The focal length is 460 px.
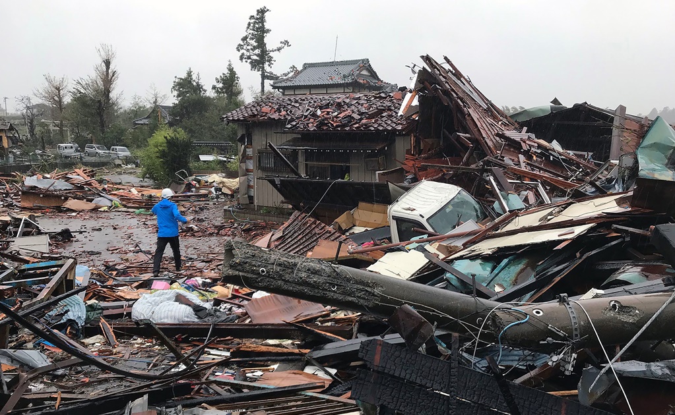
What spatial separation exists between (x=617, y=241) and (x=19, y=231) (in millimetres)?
12713

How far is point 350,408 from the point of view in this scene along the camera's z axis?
370 centimetres

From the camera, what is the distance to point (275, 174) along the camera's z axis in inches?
671

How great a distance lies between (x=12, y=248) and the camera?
902cm

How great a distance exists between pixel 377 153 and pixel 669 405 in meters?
11.6

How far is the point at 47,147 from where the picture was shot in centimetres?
3922

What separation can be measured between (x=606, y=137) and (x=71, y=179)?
22109 mm

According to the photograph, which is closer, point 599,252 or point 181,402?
point 181,402

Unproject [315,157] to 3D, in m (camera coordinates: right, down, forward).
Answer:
(-0.73, -1.67, 15.52)

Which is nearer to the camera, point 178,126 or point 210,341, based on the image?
point 210,341

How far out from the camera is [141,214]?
18109mm

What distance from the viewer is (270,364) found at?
4.77m

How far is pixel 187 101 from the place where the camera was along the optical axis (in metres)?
37.5

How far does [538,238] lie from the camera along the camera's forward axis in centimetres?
523

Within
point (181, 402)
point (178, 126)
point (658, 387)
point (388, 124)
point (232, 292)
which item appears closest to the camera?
point (658, 387)

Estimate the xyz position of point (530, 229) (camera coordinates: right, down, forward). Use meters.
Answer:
(2.35, 0.27, 5.62)

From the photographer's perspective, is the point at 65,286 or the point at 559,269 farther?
the point at 65,286

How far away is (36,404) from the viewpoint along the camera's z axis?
3.79 meters

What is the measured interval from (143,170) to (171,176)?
2.81m

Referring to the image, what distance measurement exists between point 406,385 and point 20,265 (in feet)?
21.0

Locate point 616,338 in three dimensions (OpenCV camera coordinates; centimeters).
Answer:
(164, 77, 272)

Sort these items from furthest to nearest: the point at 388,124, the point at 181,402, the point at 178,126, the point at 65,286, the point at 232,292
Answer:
the point at 178,126 > the point at 388,124 > the point at 232,292 > the point at 65,286 > the point at 181,402

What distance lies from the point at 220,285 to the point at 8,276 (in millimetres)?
3082
